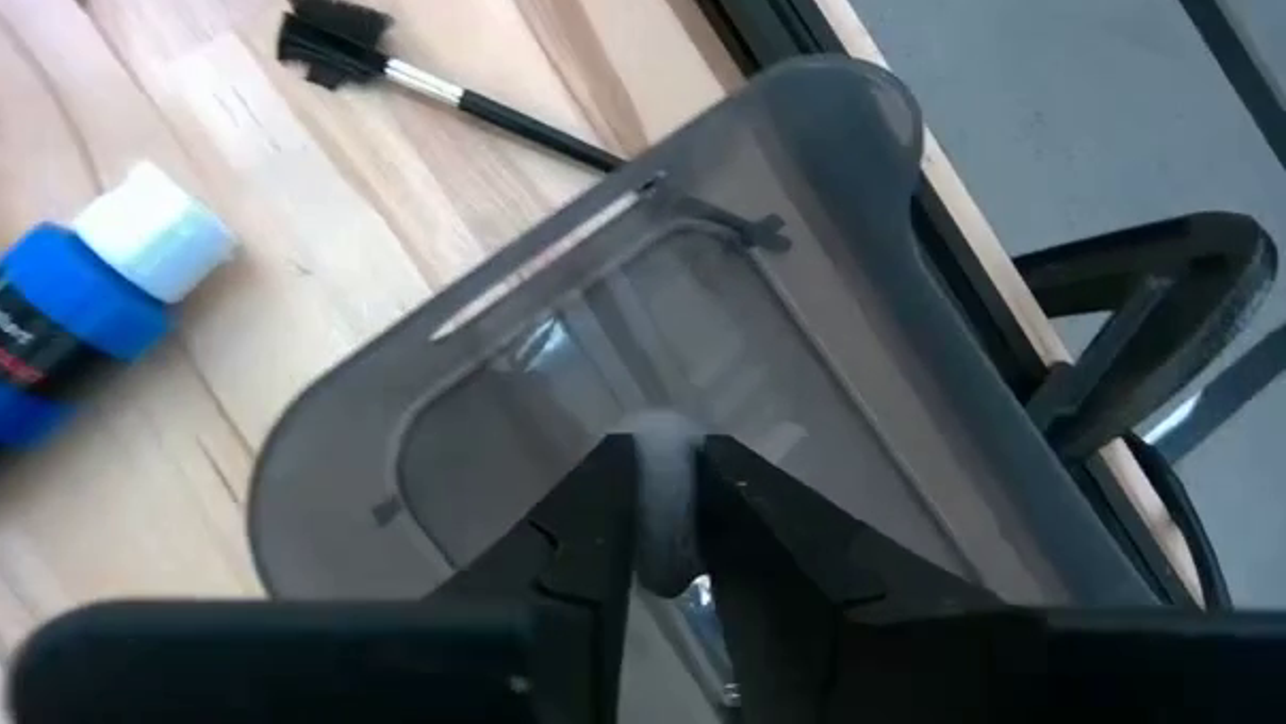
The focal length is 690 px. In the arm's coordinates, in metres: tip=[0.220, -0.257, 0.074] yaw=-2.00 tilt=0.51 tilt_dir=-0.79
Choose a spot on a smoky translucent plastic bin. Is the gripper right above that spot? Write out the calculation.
Smoky translucent plastic bin: at (818, 277)
Going straight down, the gripper lands at: (670, 460)
Error right in the picture ~ 0.071 m
Error up in the picture ~ 0.050 m
Picture right, in the arm's axes = (cos(yaw), sin(yaw)) = (cos(-2.00), sin(-2.00)) = (-0.416, -0.909)
Picture up, in the arm's axes = (-sin(yaw), cos(yaw)) = (0.909, -0.416)
Move = error right * picture right + error up * picture up = 0.071 * (-0.416, -0.909) + 0.050 * (0.909, -0.416) = (0.016, -0.085) m
Target = tip + move = (0.220, -0.257) + (0.016, -0.085) = (0.236, -0.342) m
Length of the move = sqrt(0.016**2 + (-0.085)**2) = 0.086 m
Lined up (within 0.02 m)? 0.086 >= 0.02, so no
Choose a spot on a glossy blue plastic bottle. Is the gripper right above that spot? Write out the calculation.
Glossy blue plastic bottle: at (41, 341)
Going straight down, the gripper lands at: (670, 460)
Error right in the picture ~ -0.120 m
Error up in the picture ~ 0.022 m
Picture right, in the arm's axes = (cos(yaw), sin(yaw)) = (cos(-2.00), sin(-2.00)) = (-0.416, -0.909)
Picture up, in the arm's axes = (-sin(yaw), cos(yaw)) = (0.909, -0.416)
Move = error right * picture right + error up * picture up = -0.120 * (-0.416, -0.909) + 0.022 * (0.909, -0.416) = (0.070, 0.100) m
Target = tip + move = (0.220, -0.257) + (0.070, 0.100) = (0.290, -0.157) m
Length of the move = sqrt(0.070**2 + 0.100**2) = 0.122 m
Lined up (within 0.02 m)? 0.122 >= 0.02, so no
